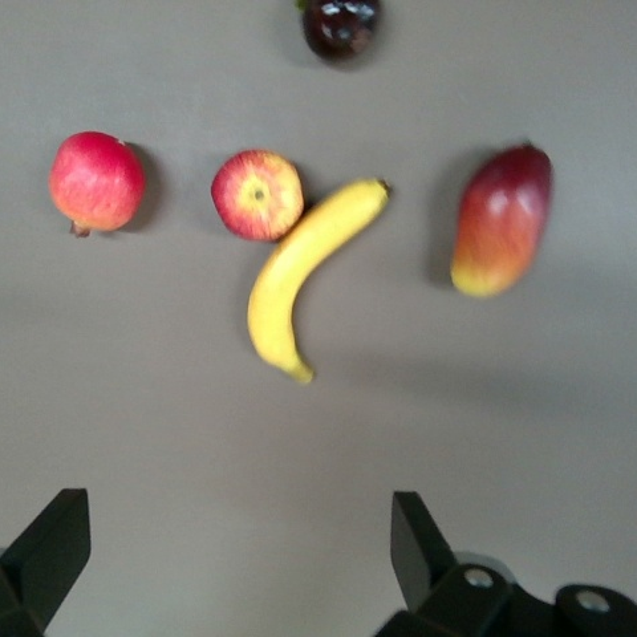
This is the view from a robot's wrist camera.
Input: Comparing the dark red fruit at (340, 27) with the apple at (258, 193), which one lies farther from the fingertips of the gripper?
Output: dark red fruit
Input: Tell me if the gripper is on the right or left side of the banana as shown in the photo.
Output: left
Input: Which way does the dark red fruit at (340, 27) have to go in the picture to reach the banana? Up or down?
Output: down
